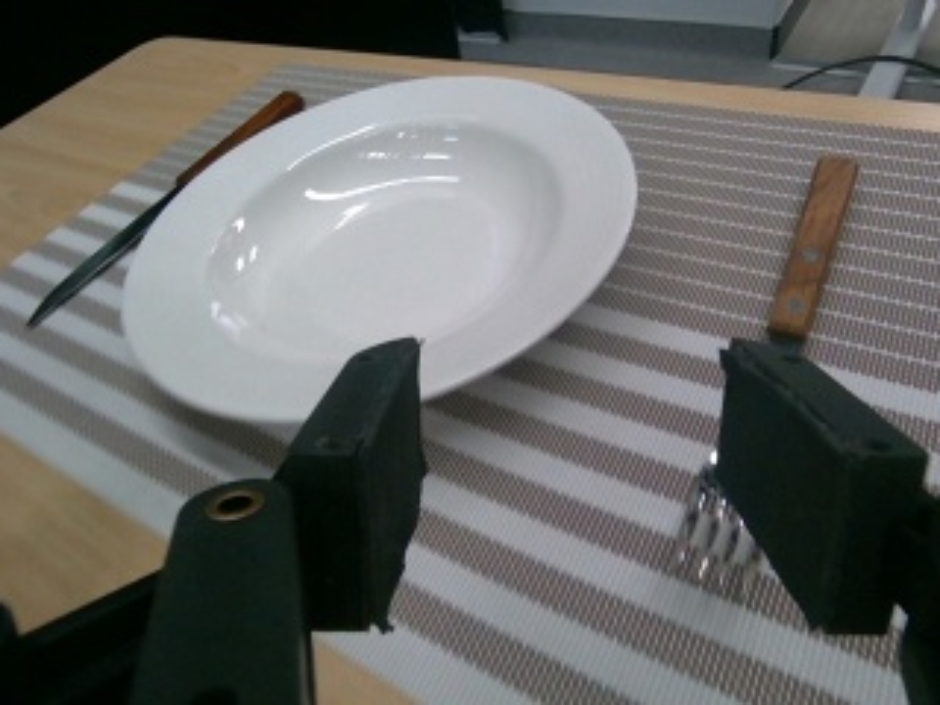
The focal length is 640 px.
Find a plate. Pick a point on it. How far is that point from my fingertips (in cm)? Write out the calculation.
Where the fingertips would meet: at (566, 389), depth ≈ 11.2 cm
Plate: at (418, 212), depth ≈ 30.5 cm
Ahead = object depth − fingertip depth = 30.5 − 11.2 = 19.3 cm
Right of the fingertips ≈ -5.5 cm
Down from the fingertips ≈ -7.3 cm
Straight-line distance = √(ahead² + right² + down²) = √(19.3² + (-5.5)² + (-7.3)²) = 21.4 cm
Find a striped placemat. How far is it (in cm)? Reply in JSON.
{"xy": [550, 612], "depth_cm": 18.0}
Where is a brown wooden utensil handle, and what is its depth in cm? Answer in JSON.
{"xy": [791, 315], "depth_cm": 22.4}
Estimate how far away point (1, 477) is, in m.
0.250
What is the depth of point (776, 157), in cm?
29.6
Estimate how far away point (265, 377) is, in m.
0.217
